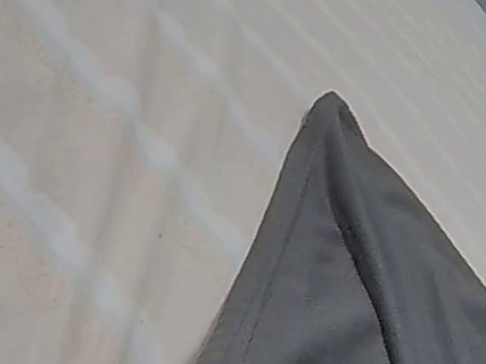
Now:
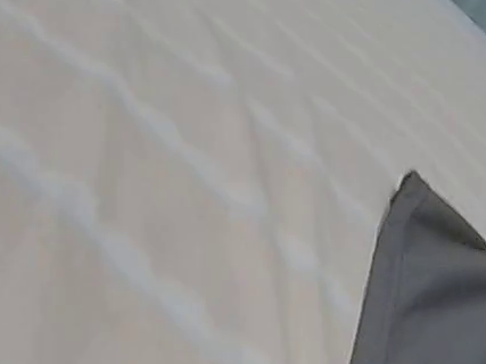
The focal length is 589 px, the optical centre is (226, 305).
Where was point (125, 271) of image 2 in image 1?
out of view
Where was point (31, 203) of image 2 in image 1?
out of view
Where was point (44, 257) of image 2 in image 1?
out of view
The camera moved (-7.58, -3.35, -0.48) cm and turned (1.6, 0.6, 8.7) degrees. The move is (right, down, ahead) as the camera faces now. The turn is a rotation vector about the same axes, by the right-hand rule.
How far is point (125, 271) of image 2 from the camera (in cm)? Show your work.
In image 1: out of view, so can't triangulate
Depth: about 20.5 cm
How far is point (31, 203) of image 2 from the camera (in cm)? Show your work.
In image 1: out of view, so can't triangulate
Depth: about 19.6 cm
